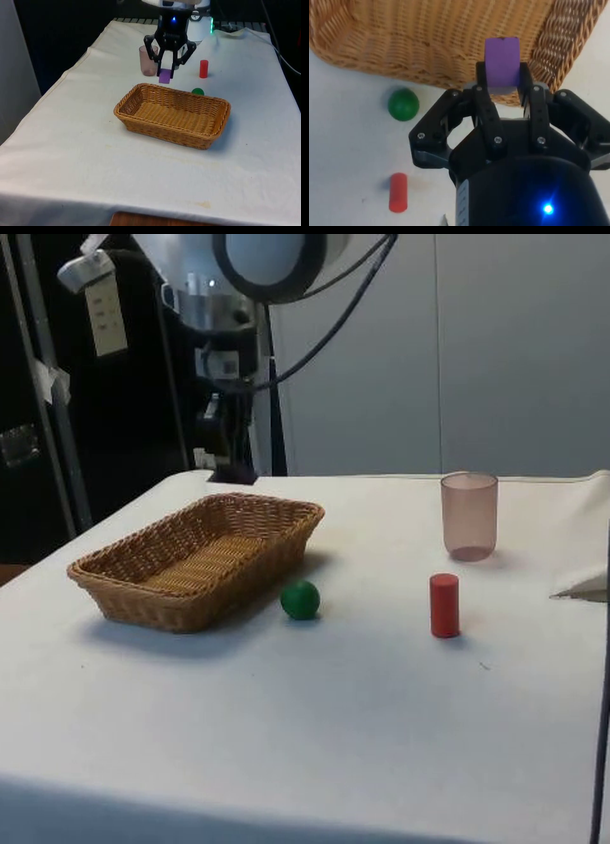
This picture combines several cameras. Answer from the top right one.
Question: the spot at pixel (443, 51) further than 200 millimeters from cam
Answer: Yes

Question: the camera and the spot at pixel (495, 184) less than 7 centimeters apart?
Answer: No

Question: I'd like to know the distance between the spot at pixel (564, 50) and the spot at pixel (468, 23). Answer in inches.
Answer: 4.8

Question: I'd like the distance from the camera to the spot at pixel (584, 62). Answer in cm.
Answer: 41.0

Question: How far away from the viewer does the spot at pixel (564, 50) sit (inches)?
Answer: 13.5

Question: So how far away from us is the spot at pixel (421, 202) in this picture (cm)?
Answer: 53.7

